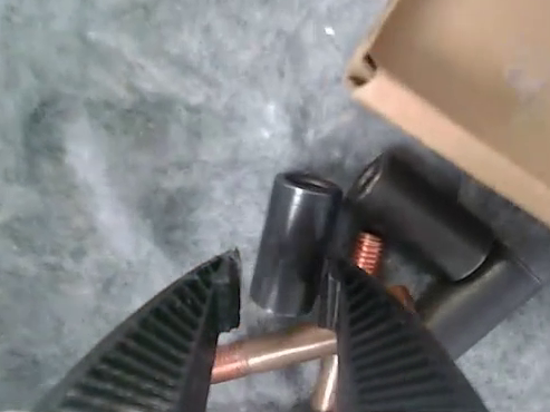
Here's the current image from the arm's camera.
Question: need distance the spot at column 79, row 242 to the dark sleeve at column 297, row 237
Answer: Around 6.1 cm

Question: Need depth of the dark sleeve at column 297, row 237 from the camera.
Answer: Around 12.4 cm

Question: The spot at column 483, row 206 closer than 7 cm to the lens? (yes/no)
Answer: No

Question: Could you check if the spot at column 79, row 242 is closer to the camera than 30 cm? (yes/no)
Answer: Yes

Question: Which is nearer to the camera, would you say: the spot at column 22, row 313 or the spot at column 215, row 273?
Answer: The spot at column 215, row 273

Question: Estimate how far from the lens the spot at column 348, row 28 is.
Answer: Around 12.8 cm

Question: Kindly provide the distance between the spot at column 22, row 313 and the spot at column 483, row 206.
Answer: Around 13.1 cm

